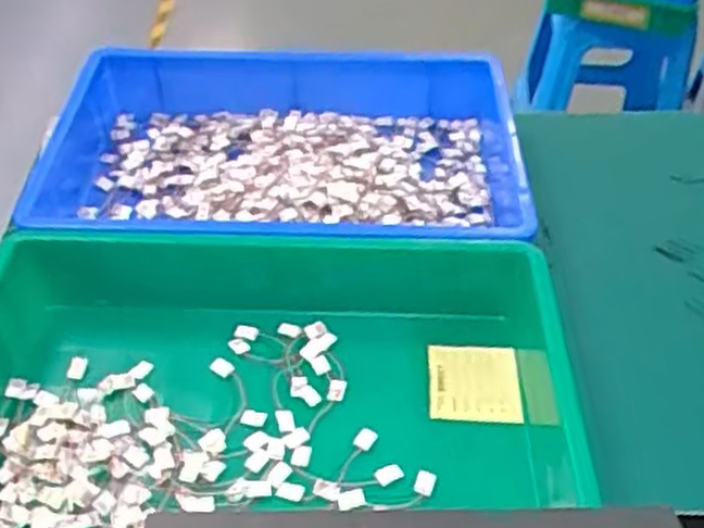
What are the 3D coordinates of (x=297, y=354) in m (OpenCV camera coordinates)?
(-0.044, 0.073, 0.665)

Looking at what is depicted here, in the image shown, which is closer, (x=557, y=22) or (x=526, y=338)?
(x=526, y=338)

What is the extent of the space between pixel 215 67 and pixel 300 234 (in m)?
0.263

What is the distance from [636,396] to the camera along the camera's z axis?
3.532 ft

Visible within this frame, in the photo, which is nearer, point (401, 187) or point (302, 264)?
point (302, 264)

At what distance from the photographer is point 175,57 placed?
2.697 feet

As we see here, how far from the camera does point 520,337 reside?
695 millimetres

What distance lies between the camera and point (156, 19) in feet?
7.790

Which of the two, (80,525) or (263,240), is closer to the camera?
(80,525)

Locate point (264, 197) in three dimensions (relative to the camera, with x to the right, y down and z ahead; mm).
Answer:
(-79, -60, 740)

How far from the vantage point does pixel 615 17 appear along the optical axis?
63.34 inches

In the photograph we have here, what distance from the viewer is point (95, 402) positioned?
623 mm

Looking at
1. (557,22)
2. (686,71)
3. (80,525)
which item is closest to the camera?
(80,525)

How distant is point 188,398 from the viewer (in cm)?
64.3

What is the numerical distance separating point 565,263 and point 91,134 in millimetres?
550

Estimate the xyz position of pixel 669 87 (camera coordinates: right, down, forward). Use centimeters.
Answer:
(82.0, -45.6, 216.2)

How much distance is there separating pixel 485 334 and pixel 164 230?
0.281 m

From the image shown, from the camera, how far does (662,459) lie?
42.59 inches

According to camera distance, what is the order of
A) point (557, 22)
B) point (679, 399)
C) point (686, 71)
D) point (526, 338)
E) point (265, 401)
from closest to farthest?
point (265, 401) → point (526, 338) → point (679, 399) → point (557, 22) → point (686, 71)

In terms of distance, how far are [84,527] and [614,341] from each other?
72.7 centimetres

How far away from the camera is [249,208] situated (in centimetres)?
74.4

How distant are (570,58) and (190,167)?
129.9 centimetres

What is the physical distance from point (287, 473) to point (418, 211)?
0.298 m
